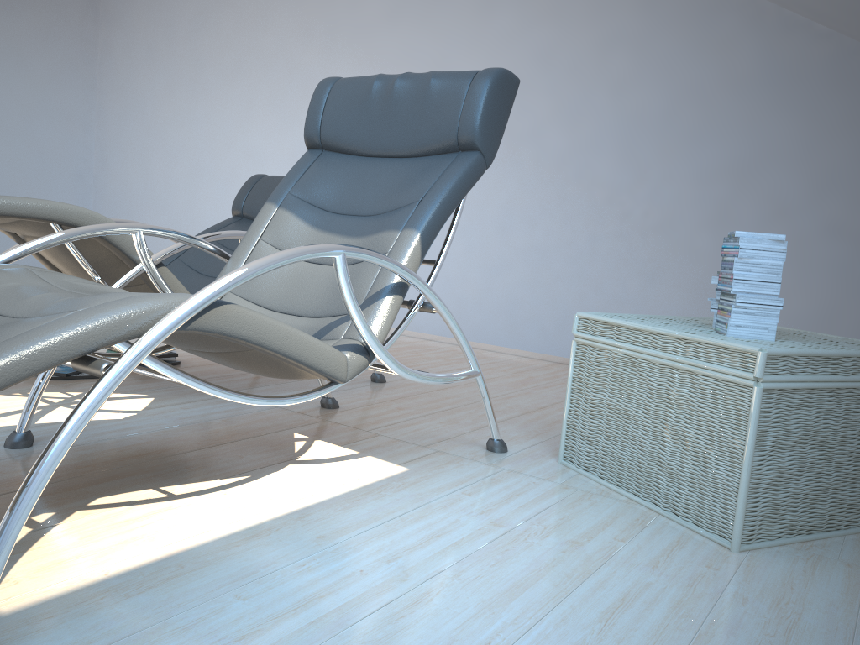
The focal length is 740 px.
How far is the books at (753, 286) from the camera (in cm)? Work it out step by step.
Edge pixels: (748, 232), (748, 339)
Physical span ≈ 30.6 cm
Span in the image = 339 - 232 = 107 px
Distance = focal length * physical span / span in the image = 740 * 30.6 / 107 = 211.6 cm
